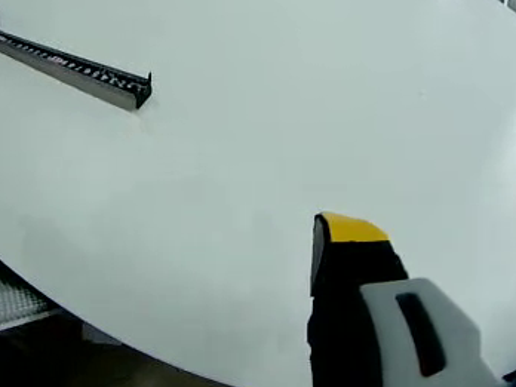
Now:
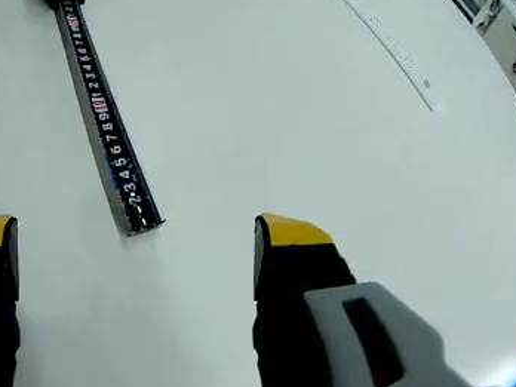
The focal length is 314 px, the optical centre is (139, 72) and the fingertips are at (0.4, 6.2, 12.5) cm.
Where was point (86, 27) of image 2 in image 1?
[12, 37]
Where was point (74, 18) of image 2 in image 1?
[0, 36]
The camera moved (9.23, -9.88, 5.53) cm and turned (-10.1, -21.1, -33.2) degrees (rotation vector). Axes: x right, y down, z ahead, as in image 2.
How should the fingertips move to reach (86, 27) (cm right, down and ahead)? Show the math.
In image 1: (12, 37)
Lens distortion: small
Without the rotation = (12, 37) rotated by (10.1, 21.1, 33.2) degrees = (179, -46)
Parallax in x = 179 - 86 = 93 px
Pixels from centre = 179 - 139 = 40 px
Depth = (focal length · move right - pixels from centre · move ahead) / parallax = (314 · 9.23 - 40 · 5.53) / 93 = (2898.22 - 221.2) / 93 = 2677.02 / 93 = 28.8 cm
Right of the camera ≈ -4.9 cm
Down from the camera ≈ -4.3 cm
From the fingertips = (right, down, depth) - fingertips = (-4.9, -4.3, 28.8) - (0.4, 6.2, 12.5) = (-5.3, -10.5, 16.3) cm
Would closing now pinch that exact spot? no
